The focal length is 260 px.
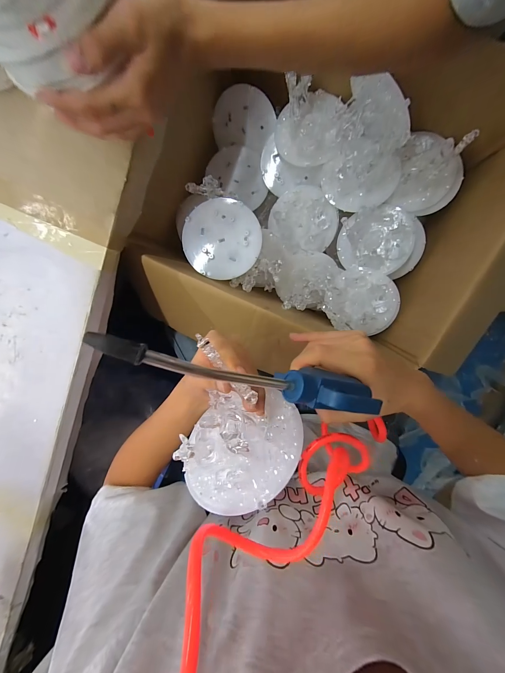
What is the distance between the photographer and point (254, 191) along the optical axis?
52.9 cm

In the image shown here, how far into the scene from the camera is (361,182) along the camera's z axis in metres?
0.436

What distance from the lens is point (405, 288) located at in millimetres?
513

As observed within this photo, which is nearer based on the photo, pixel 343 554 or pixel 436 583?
pixel 436 583

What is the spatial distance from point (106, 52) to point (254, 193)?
362mm

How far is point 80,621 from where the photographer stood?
8.39 inches

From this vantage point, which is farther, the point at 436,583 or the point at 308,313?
the point at 308,313

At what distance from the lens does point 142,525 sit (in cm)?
27.4

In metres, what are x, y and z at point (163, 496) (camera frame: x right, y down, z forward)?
(-0.105, 0.190, 0.305)

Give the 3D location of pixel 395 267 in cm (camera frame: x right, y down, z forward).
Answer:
(26.3, -12.8, 47.4)

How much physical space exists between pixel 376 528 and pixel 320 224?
0.473 m

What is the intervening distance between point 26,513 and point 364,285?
0.705m

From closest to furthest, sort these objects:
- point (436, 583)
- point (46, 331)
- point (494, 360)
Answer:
1. point (436, 583)
2. point (46, 331)
3. point (494, 360)

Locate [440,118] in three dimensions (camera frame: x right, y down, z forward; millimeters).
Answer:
(294, -342, 404)

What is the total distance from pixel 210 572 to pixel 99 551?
12.4 cm

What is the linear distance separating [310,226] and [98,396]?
64.4 centimetres

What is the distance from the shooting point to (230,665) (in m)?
0.175

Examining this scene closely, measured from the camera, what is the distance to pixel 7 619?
0.466 meters

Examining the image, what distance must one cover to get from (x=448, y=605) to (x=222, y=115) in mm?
725

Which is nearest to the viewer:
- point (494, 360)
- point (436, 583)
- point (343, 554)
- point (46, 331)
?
point (436, 583)

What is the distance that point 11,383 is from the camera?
15.46 inches

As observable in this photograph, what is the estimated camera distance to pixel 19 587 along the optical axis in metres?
0.463

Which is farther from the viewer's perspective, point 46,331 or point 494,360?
point 494,360
